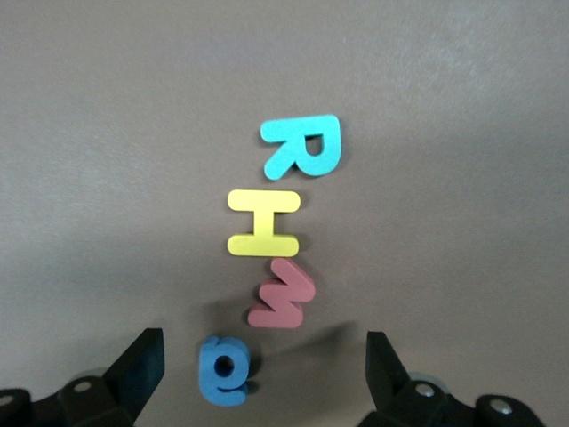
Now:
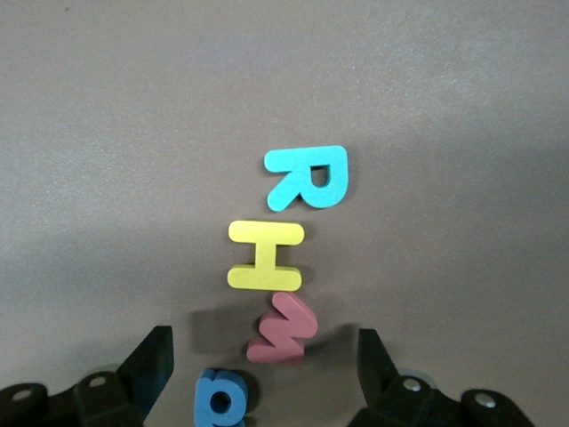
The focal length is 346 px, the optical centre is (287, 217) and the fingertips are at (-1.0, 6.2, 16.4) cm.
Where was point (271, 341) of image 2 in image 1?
[271, 306]
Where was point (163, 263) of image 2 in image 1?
[165, 234]
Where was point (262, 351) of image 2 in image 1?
[263, 316]
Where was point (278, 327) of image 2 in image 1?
[277, 292]
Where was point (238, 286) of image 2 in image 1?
[238, 253]
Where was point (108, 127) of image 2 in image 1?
[108, 103]
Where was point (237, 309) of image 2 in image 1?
[238, 276]
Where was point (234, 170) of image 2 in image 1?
[232, 142]
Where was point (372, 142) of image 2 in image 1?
[364, 112]
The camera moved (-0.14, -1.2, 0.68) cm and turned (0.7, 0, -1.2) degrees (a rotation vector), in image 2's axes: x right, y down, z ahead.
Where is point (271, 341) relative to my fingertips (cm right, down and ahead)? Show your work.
Match in image 1: (271, 306)
Lens distortion: small
Without the rotation = (271, 306) rotated by (-0.7, 0, 1.2) degrees = (269, 310)
Parallax in y = 310 - 341 = -31 px
Pixels from centre = 310 - 217 = 93 px
Depth = (focal length * move down - pixels from centre * move ahead) / parallax = (346 * (-1.2) - 93 * 0.68) / (-31) = (-415.2 - 63.24) / (-31) = -478.44 / (-31) = 15.4 cm
Right of the camera = (x - centre x) * depth / focal length = (271 - 287) * 15.4 / 346 = -0.7 cm
Down from the camera = (y - centre y) * depth / focal length = (341 - 217) * 15.4 / 346 = 5.5 cm
Offset = (right, down, depth) - fingertips = (-0.7, 5.5, 15.4) - (-1.0, 6.2, 16.4) = (0.3, -0.7, -1.0) cm
If I closed now, would that point be between the fingertips? yes
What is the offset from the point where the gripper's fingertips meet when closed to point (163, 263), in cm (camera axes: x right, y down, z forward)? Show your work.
Match in image 1: (165, 234)
Lens distortion: small
Without the rotation = (165, 234) rotated by (-0.7, 0, 1.2) degrees = (165, 236)
Parallax in y = 236 - 263 = -27 px
Pixels from centre = 236 - 217 = 19 px
Depth = (focal length * move down - pixels from centre * move ahead) / parallax = (346 * (-1.2) - 19 * 0.68) / (-27) = (-415.2 - 12.92) / (-27) = -428.12 / (-27) = 15.9 cm
Right of the camera = (x - centre x) * depth / focal length = (163 - 287) * 15.9 / 346 = -5.7 cm
Down from the camera = (y - centre y) * depth / focal length = (263 - 217) * 15.9 / 346 = 2.1 cm
Offset = (right, down, depth) - fingertips = (-5.7, 2.1, 15.9) - (-1.0, 6.2, 16.4) = (-4.7, -4.1, -0.5) cm
If I closed now, would that point be between the fingertips? no
